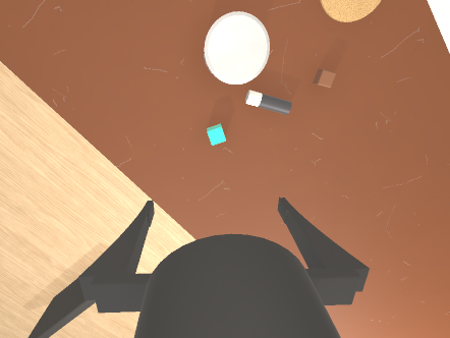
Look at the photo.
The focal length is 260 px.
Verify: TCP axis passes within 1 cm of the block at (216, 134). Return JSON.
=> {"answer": false}
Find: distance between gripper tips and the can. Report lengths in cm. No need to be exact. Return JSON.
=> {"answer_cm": 19}
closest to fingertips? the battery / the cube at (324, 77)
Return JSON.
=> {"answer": "battery"}
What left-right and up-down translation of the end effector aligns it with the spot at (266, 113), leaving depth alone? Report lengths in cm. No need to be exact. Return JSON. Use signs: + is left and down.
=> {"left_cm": -10, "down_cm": -1}
